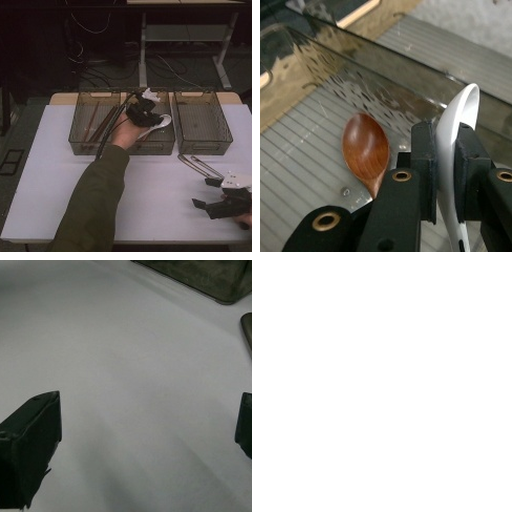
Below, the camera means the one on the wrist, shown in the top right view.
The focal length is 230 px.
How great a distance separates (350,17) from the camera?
0.949ft

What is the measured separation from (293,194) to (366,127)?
0.09 meters

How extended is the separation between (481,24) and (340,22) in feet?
0.58

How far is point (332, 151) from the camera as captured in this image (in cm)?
22.9

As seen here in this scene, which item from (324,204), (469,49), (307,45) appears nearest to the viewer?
(324,204)

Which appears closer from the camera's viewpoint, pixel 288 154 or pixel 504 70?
pixel 288 154

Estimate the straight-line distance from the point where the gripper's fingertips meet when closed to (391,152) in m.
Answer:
0.11

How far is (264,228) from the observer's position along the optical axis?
0.20 metres

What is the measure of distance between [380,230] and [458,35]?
0.31 m

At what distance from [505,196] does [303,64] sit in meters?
0.25

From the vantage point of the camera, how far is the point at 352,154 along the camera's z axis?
7.94 inches

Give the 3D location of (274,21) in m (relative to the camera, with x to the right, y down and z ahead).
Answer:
(-0.701, -0.666, 1.551)

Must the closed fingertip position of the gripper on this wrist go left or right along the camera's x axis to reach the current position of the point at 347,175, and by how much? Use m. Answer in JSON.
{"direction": "left", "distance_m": 0.061}

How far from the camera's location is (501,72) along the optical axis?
0.26 metres

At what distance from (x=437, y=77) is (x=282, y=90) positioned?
17.2cm

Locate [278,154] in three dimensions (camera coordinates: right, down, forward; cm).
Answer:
(-10.2, 2.7, 23.5)

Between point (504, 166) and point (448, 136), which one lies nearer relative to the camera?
point (448, 136)

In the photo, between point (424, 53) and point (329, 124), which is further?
point (424, 53)

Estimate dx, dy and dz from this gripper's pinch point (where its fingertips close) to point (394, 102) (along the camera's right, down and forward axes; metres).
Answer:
(-0.019, -0.026, 0.084)

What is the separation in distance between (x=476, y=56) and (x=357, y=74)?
0.564 ft

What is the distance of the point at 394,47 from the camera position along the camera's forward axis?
309 mm

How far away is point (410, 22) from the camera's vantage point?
335mm

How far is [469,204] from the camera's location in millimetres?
75

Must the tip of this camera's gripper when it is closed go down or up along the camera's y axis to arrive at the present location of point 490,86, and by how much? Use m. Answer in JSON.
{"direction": "up", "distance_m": 0.053}

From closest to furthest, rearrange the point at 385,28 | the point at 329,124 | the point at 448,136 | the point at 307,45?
the point at 448,136
the point at 307,45
the point at 329,124
the point at 385,28

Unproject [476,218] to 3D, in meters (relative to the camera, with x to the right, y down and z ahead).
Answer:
(0.032, 0.033, 0.076)

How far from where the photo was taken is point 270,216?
0.667 ft
